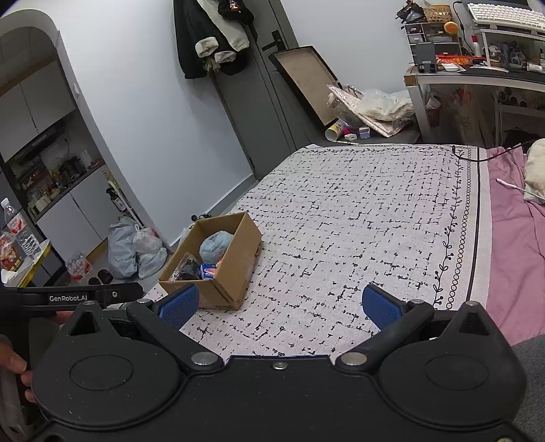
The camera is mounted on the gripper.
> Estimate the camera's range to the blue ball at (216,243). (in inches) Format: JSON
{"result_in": 20.9}
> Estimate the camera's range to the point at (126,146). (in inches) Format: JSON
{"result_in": 49.2}
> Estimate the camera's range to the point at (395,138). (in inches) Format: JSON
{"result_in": 32.7}
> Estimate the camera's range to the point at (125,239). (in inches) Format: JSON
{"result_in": 58.3}
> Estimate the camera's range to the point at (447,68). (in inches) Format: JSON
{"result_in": 20.1}
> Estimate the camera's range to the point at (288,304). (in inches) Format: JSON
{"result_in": 16.2}
